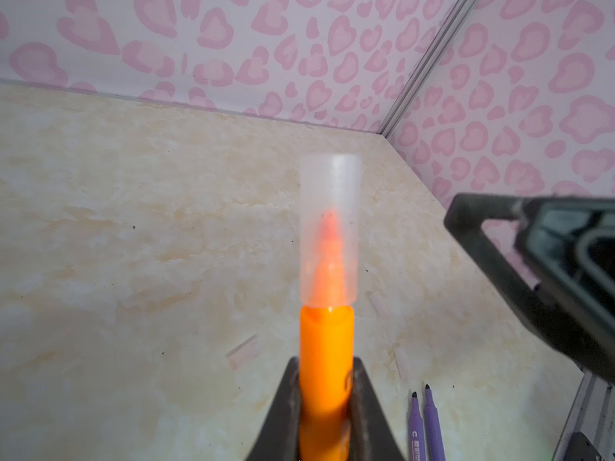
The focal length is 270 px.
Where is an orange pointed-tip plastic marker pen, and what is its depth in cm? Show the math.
Position in the image: (332, 387)
Edges: (301, 307), (351, 308)
Size in the image = sqrt((351 - 301)**2 + (308 - 307)**2) = 50 px
Physical size ~ 1.3 cm
Depth = focal length * physical size / size in the image = 270 * 1.3 / 50 = 7.0 cm
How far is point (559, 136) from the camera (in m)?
0.58
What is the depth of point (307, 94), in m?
0.66
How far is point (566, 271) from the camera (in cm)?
7.3
